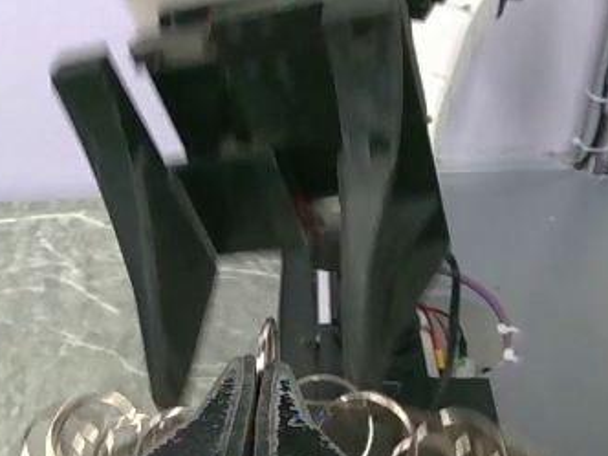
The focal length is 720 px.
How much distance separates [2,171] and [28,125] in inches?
2.77

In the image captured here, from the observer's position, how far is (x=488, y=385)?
0.516 metres

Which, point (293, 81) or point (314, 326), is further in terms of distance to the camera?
point (314, 326)

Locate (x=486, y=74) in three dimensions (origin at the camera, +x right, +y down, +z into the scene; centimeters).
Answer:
(18.8, -15.7, 76.0)

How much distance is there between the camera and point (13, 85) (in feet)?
2.494

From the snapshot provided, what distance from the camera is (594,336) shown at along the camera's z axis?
1.827 feet

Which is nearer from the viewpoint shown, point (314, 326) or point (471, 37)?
point (471, 37)

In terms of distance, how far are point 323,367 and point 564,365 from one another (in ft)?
0.595

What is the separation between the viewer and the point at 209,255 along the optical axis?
282 mm

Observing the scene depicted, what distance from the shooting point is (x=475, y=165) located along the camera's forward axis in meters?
0.786

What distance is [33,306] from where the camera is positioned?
24.49 inches

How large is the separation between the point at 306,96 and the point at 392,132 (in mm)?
38

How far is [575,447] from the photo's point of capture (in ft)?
1.534

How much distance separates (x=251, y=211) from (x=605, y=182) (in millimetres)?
575

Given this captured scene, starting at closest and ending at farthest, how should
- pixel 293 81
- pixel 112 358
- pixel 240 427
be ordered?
1. pixel 240 427
2. pixel 293 81
3. pixel 112 358

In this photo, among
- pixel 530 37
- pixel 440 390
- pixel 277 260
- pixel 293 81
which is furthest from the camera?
pixel 530 37

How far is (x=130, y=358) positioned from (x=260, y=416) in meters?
0.478

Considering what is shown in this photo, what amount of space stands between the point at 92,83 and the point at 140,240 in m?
0.053

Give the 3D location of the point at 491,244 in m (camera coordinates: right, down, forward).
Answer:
(0.173, 0.016, 0.665)

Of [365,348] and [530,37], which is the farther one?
[530,37]

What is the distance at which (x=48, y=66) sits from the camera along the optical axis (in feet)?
2.460

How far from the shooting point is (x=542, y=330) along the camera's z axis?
0.563m

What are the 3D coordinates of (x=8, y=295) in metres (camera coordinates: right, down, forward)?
(-0.267, 0.062, 0.639)
